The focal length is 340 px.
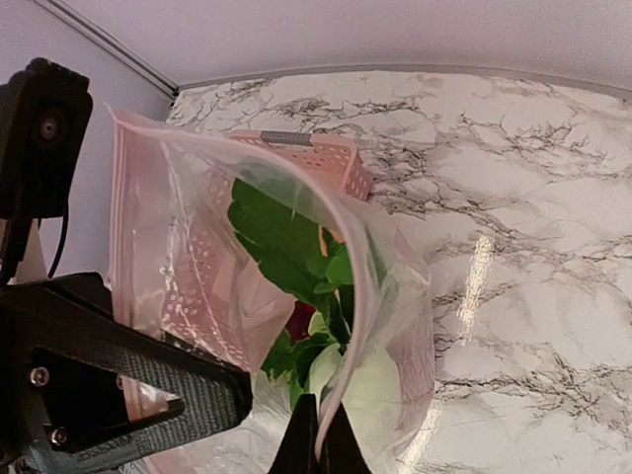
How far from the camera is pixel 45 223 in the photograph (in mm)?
592

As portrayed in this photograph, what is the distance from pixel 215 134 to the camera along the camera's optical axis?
611mm

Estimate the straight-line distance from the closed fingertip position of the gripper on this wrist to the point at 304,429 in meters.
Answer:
0.02

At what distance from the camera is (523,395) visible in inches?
10.88

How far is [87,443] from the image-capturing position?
0.08 m

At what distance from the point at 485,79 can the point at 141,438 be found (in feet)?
1.66

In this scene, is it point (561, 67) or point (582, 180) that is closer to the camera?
point (582, 180)

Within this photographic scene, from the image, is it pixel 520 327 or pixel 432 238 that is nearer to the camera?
pixel 520 327

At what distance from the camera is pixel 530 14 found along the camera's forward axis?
0.28 meters

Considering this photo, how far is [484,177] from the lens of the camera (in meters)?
0.36

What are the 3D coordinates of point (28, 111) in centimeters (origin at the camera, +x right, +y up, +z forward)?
(-9.0, 4.0, 7.9)

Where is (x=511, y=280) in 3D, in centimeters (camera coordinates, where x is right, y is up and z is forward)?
(21.7, -5.0, 31.8)

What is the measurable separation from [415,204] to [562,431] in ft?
1.03

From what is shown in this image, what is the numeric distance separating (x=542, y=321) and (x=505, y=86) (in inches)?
11.86

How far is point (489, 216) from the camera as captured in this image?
0.35 metres

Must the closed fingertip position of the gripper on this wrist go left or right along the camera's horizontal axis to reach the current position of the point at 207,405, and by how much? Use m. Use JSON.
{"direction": "left", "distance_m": 0.027}

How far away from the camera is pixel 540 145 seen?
0.34m

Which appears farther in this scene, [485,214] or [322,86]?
[322,86]

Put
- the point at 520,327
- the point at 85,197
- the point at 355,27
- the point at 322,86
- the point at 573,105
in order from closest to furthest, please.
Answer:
the point at 520,327 → the point at 573,105 → the point at 355,27 → the point at 322,86 → the point at 85,197

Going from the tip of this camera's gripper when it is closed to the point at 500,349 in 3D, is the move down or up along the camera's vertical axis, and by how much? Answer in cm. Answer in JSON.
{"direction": "down", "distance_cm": 6.8}

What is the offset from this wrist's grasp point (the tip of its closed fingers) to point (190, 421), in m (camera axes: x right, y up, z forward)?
(-0.033, 0.001, -0.015)

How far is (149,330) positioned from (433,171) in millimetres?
379

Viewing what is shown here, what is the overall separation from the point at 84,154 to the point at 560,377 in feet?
2.99

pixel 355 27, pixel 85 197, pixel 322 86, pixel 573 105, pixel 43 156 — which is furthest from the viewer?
pixel 85 197

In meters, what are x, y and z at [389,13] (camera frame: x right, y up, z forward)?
(0.110, 0.296, 0.382)

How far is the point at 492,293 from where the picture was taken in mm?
325

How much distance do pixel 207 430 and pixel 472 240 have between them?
1.137 feet
